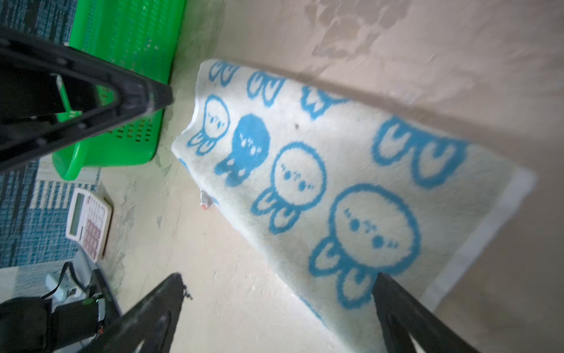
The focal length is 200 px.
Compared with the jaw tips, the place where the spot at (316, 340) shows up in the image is lower.
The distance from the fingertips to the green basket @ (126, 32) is 0.341 m.
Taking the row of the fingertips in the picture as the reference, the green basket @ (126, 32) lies above it.
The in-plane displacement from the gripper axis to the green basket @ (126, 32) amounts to 0.196 m to the left and 0.125 m up.
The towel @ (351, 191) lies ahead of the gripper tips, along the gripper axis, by 0.048 m.
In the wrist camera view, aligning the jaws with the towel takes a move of 0.049 m to the right and 0.020 m up.
